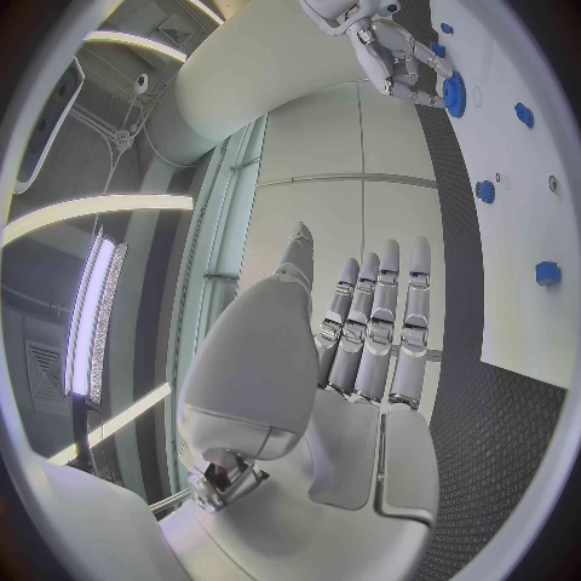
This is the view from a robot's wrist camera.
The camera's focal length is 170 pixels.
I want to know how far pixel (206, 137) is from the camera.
Around 45.7 inches.
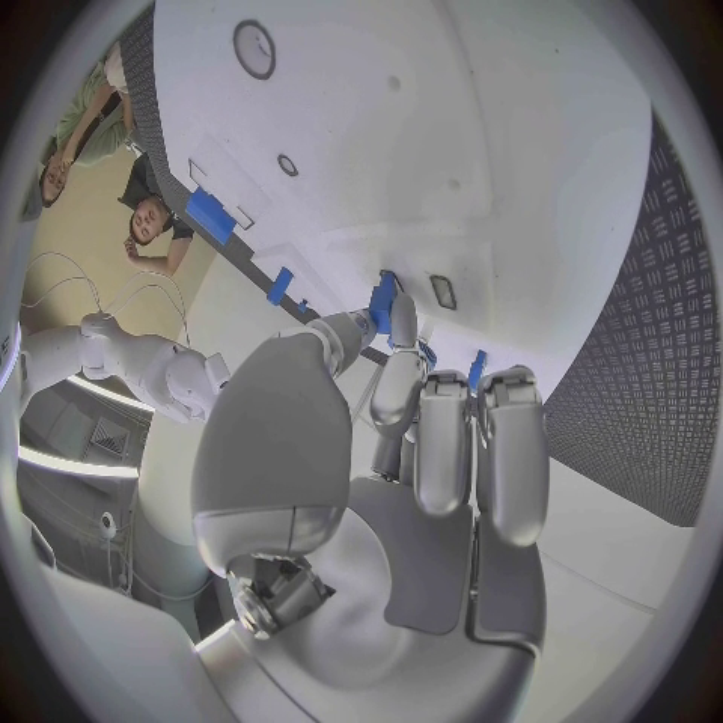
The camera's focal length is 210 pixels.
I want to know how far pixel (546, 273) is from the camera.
Around 2.4 inches.
